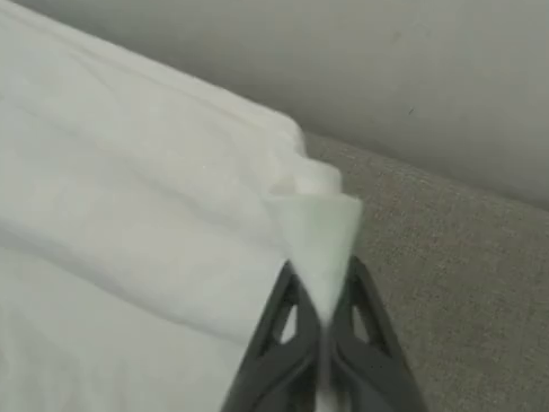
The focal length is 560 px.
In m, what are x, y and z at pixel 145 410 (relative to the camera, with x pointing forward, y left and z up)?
(0.221, 0.050, -0.079)

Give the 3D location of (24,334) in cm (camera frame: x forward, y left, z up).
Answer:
(24.2, 10.4, -5.4)

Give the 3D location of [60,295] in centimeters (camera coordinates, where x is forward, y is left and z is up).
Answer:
(24.3, 9.0, -3.7)

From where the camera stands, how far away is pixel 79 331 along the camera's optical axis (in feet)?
0.781

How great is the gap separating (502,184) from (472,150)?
38mm

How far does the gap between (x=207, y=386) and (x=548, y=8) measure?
22.5 cm

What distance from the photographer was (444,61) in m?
0.308

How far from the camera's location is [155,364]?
0.228 meters

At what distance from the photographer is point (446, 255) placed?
25.4 centimetres

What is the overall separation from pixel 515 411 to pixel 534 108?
175mm

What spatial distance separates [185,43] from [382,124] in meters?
0.155

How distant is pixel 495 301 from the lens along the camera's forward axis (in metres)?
0.237

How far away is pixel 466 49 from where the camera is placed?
0.961 feet

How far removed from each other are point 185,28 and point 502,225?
0.256m

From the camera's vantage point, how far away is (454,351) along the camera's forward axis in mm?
225

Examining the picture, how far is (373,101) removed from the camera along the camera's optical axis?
0.368 meters

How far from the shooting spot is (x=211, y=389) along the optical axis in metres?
0.220
